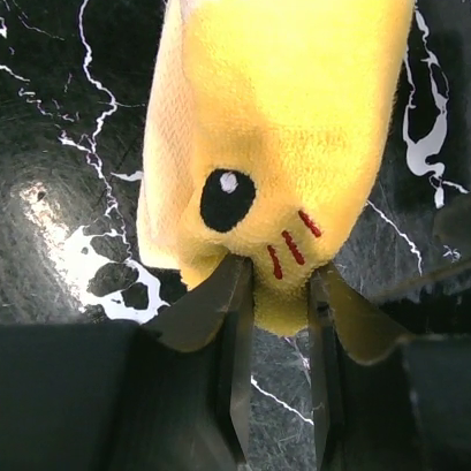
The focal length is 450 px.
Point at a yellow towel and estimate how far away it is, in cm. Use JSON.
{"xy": [288, 21], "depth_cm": 9.8}
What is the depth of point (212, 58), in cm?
10.4
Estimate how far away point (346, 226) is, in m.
0.12
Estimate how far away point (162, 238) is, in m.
0.14
